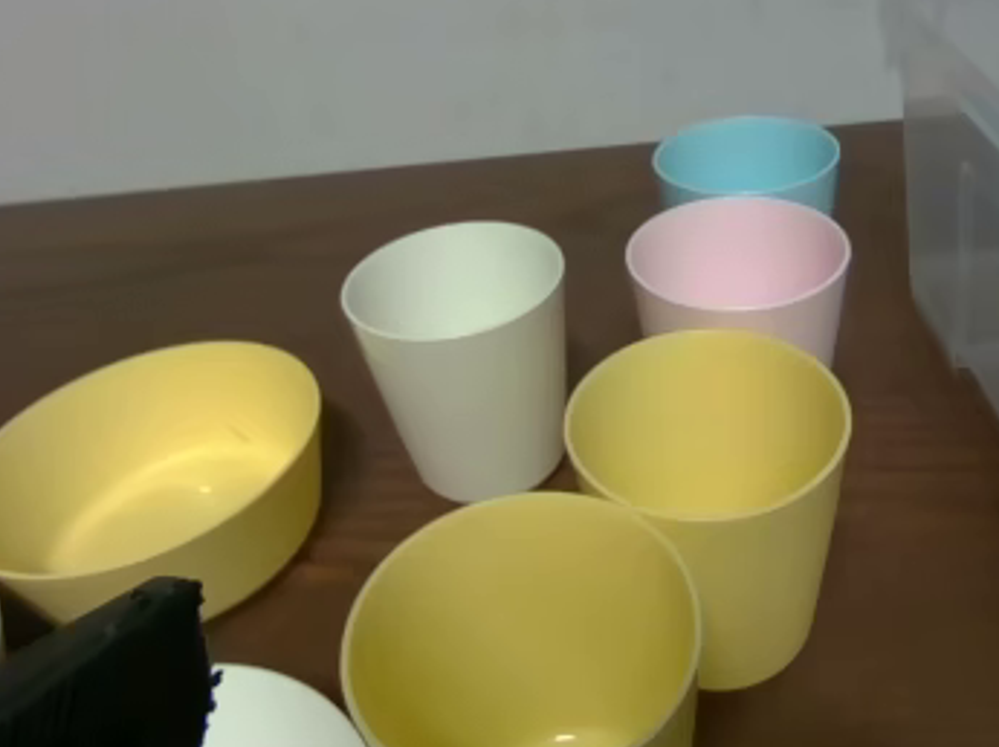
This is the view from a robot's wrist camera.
the on-screen vertical direction for getting the yellow cup at <710, 412> to the pink cup at <736, 259> is up
The displacement taking the yellow cup at <710, 412> to the bowl at <146, 479>, expressed in the camera's left/right, up/down and forward/back, is 21.7 centimeters left, 3.7 centimeters down and 7.6 centimeters forward.
Relative to the pink cup at <736, 259>, the bowl at <146, 479> is on the left in the image.
